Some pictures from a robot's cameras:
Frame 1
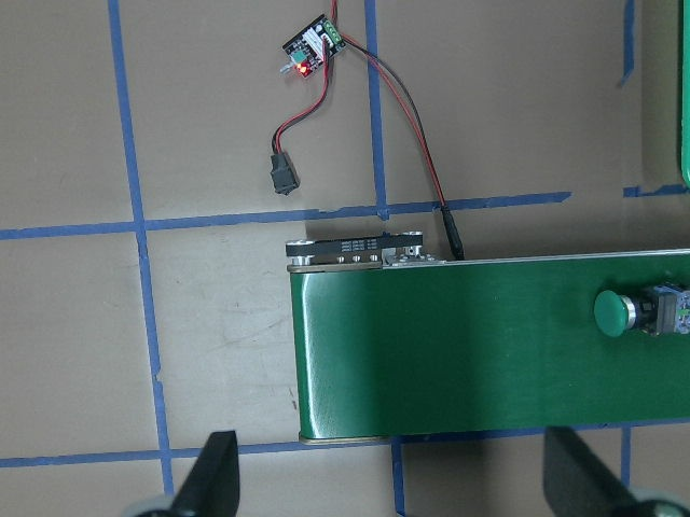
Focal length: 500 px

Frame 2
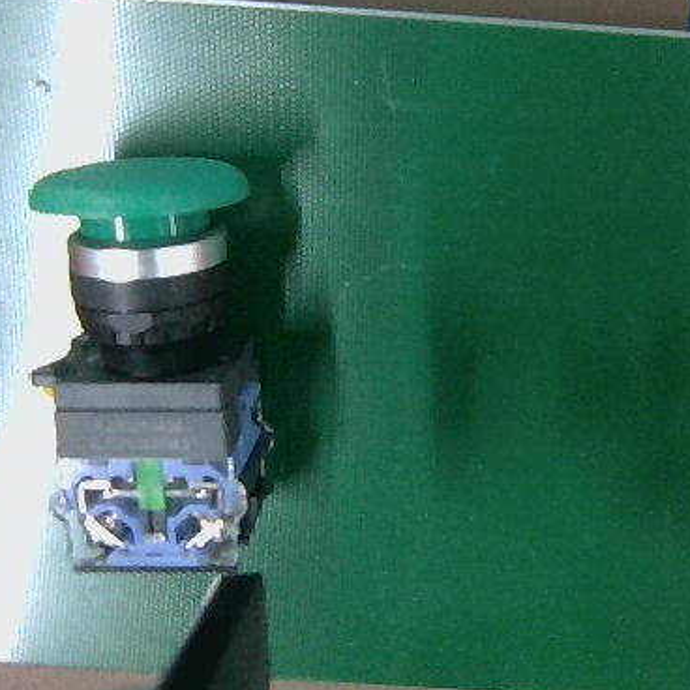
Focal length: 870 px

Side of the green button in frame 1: right.
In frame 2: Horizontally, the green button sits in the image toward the left.
